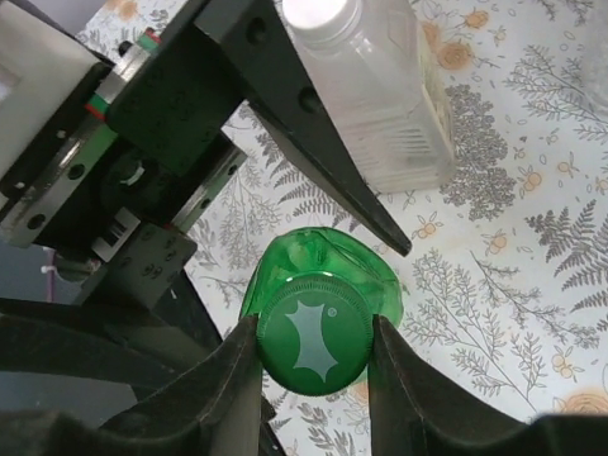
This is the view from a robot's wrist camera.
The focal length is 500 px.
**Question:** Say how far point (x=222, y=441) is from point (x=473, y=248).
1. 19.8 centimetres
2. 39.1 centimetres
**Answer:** 2. 39.1 centimetres

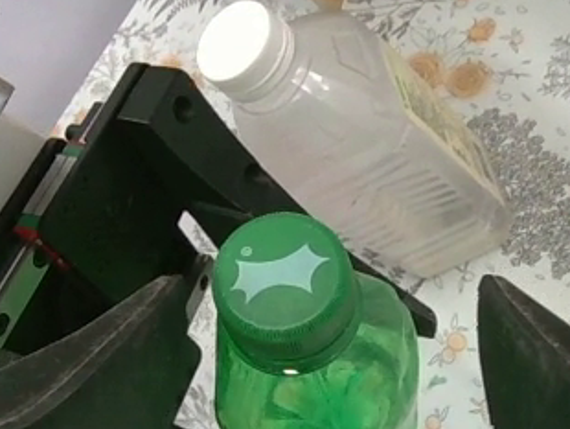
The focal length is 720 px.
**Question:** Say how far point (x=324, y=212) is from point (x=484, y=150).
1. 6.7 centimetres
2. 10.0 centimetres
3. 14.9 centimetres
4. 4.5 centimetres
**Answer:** 3. 14.9 centimetres

